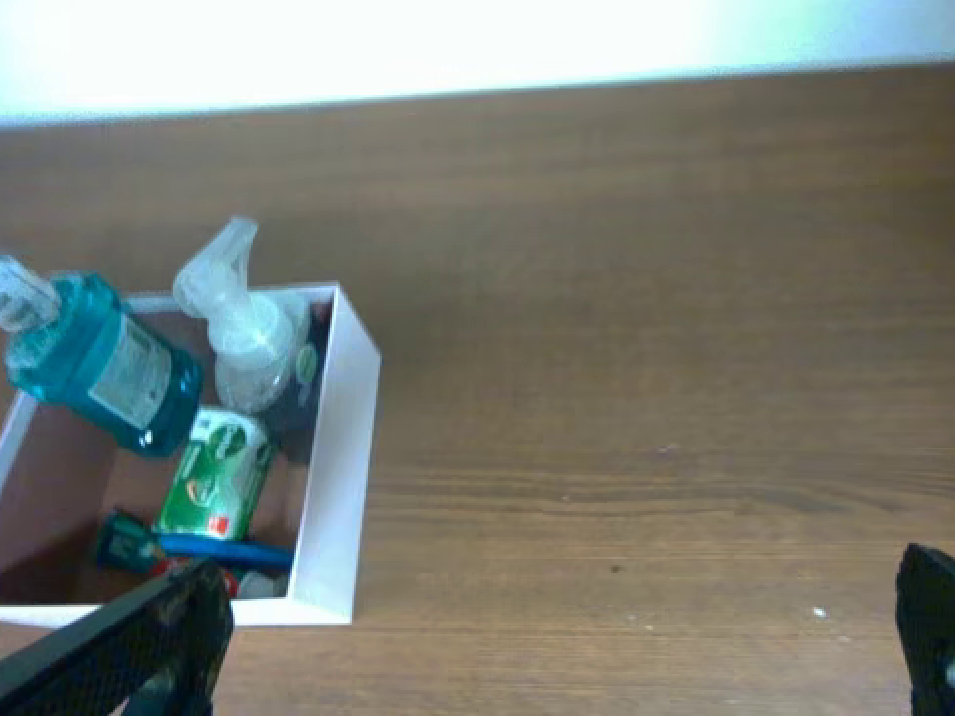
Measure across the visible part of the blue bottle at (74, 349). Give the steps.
Physical size: about 7.5 cm
Opposite edges: (46, 401), (109, 286)
Size in the image = sqrt((109 - 46)^2 + (401 - 286)^2) = 131 px
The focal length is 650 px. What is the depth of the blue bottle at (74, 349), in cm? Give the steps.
Distance = focal length * physical size / size in the image = 650 * 7.5 / 131 = 37.2 cm
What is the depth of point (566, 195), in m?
0.548
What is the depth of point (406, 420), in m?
0.457
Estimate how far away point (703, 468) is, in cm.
42.4
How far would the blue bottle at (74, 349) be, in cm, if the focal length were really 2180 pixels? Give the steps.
Distance = focal length * physical size / size in the image = 2180 * 7.5 / 131 = 124.8 cm
